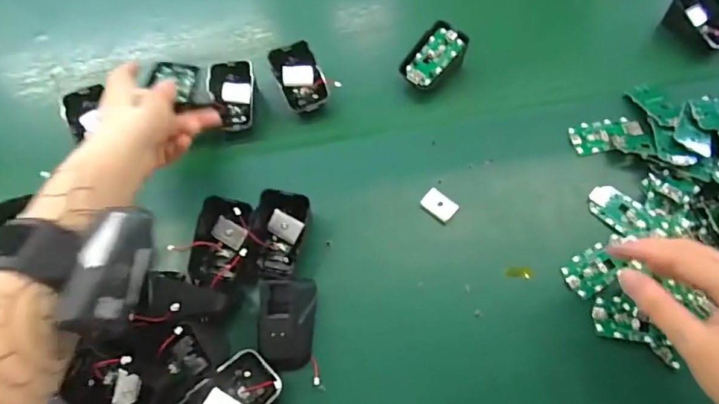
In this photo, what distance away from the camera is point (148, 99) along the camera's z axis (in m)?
0.366

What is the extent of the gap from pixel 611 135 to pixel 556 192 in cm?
7.6

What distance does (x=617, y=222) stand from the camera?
395 mm

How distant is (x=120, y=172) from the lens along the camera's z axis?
338 millimetres

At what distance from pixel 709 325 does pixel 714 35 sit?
0.344m

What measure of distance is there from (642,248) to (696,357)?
0.245 feet

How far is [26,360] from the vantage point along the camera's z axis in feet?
0.853

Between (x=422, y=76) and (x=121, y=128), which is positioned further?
(x=422, y=76)

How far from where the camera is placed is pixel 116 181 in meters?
0.335

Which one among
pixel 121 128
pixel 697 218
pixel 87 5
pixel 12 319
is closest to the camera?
pixel 12 319

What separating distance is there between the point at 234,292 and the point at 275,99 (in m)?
0.210

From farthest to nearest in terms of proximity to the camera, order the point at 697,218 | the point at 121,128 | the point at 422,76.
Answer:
the point at 422,76 > the point at 697,218 > the point at 121,128

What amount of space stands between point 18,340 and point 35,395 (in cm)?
3.0

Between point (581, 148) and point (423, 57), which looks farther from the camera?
point (423, 57)

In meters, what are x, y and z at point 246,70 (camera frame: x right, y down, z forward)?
(-0.111, -0.131, 0.474)

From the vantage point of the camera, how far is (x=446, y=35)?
46.6 cm

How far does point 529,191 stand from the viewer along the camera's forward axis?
1.379ft

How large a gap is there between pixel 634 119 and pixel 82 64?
0.579 metres

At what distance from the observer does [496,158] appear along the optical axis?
17.07 inches

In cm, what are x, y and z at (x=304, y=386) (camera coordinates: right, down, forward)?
(-4.1, 14.1, 37.7)

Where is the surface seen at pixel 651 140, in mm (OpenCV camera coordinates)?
(261, -56, 408)

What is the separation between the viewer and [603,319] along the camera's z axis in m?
0.371

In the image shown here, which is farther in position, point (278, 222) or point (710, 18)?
point (710, 18)
